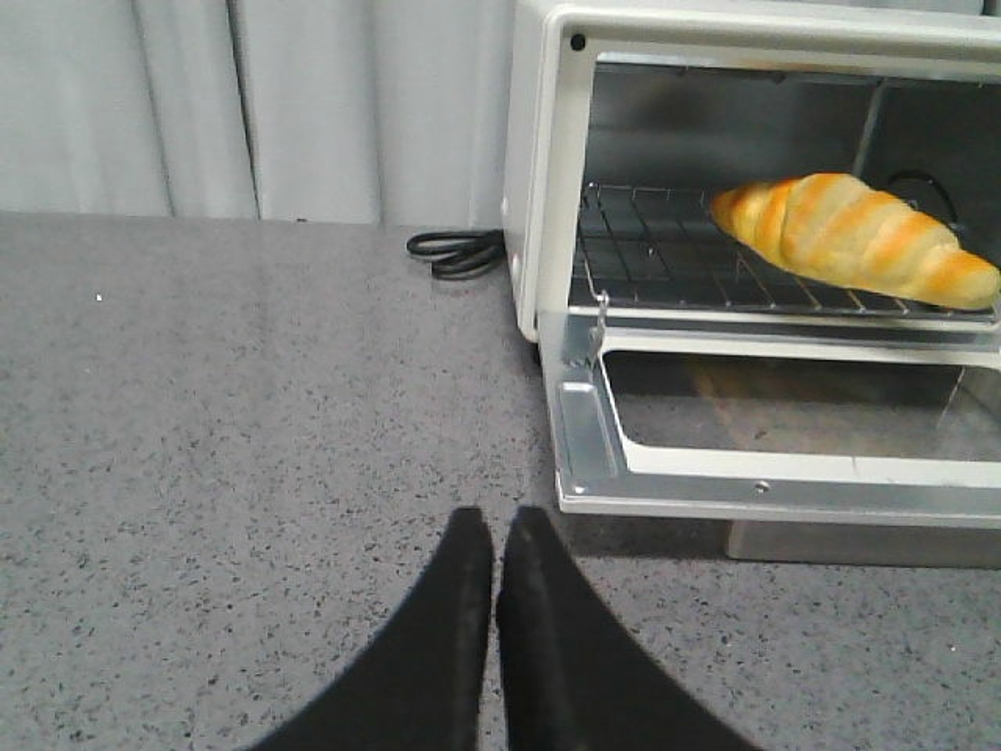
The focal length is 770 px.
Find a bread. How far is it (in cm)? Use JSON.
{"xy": [825, 227], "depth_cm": 40.1}
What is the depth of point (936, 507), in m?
0.314
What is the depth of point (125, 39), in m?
0.607
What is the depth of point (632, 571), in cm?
32.1
